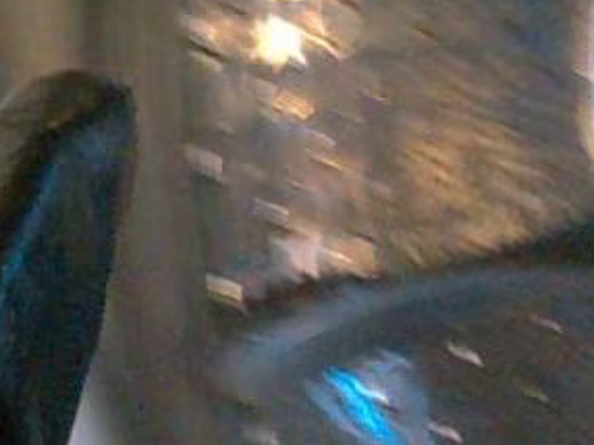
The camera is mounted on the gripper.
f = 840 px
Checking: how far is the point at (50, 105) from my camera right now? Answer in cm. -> 8.1 centimeters
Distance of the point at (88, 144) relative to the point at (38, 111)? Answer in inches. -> 0.2 inches
